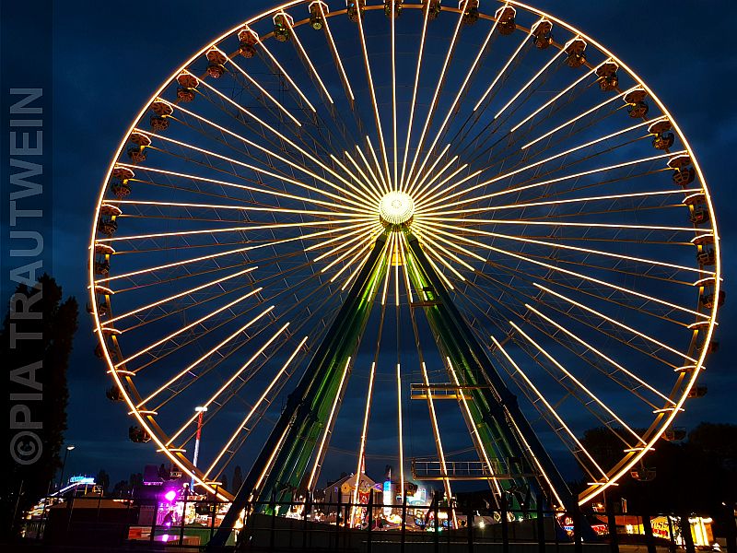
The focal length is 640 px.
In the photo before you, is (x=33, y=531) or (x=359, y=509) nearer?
(x=33, y=531)

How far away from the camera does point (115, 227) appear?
69.0 ft

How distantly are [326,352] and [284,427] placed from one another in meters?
2.69

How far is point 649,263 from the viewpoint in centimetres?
1997

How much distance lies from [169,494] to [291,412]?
63.6 feet

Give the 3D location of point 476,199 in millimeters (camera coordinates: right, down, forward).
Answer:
(3590, -2551, 21078)

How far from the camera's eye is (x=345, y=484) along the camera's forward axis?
177 feet

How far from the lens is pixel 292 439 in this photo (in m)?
19.5

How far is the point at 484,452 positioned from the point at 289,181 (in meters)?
11.0

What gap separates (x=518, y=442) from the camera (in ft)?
62.4

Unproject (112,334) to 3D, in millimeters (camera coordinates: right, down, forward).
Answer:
(-8095, 1823, 20125)

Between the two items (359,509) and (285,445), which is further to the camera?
(359,509)

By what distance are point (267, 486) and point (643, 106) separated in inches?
684

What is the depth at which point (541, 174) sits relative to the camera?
70.6 ft

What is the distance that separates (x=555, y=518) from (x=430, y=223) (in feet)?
33.0

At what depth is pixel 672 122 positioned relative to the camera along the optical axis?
21.1m

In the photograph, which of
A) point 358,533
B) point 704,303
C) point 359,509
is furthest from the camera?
point 359,509

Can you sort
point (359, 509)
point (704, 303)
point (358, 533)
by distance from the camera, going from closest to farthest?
point (358, 533) → point (704, 303) → point (359, 509)

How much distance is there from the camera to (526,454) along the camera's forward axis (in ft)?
64.2

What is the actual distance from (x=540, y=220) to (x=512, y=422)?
6.63 meters

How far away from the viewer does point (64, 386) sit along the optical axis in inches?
859

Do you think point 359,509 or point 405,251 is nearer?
point 405,251

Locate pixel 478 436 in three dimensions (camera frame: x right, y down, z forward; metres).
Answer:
(3.67, 5.32, 21.17)
